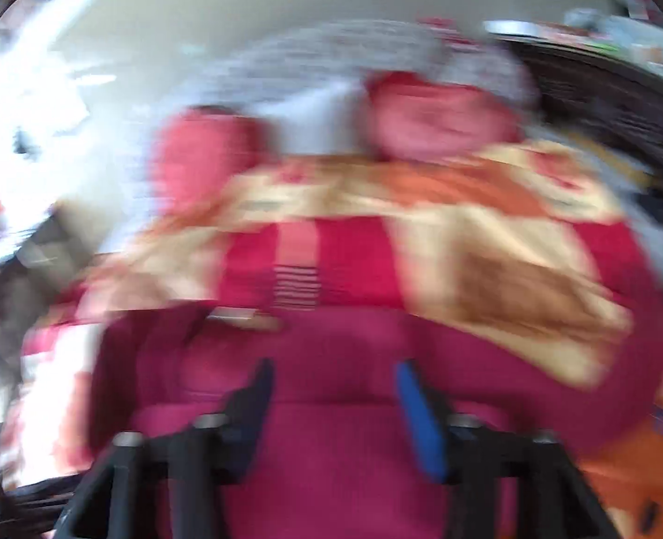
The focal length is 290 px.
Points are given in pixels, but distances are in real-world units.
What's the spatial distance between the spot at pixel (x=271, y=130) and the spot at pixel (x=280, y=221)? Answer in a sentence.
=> The spot at pixel (x=280, y=221) lies at a distance from the spot at pixel (x=271, y=130) of about 13.9 inches.
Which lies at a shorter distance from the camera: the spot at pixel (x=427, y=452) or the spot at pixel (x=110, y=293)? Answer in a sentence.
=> Out of the spot at pixel (x=427, y=452) and the spot at pixel (x=110, y=293), closest to the camera is the spot at pixel (x=427, y=452).
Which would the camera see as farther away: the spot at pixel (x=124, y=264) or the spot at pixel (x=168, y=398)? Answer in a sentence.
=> Comparing the spot at pixel (x=168, y=398) and the spot at pixel (x=124, y=264), the more distant object is the spot at pixel (x=124, y=264).
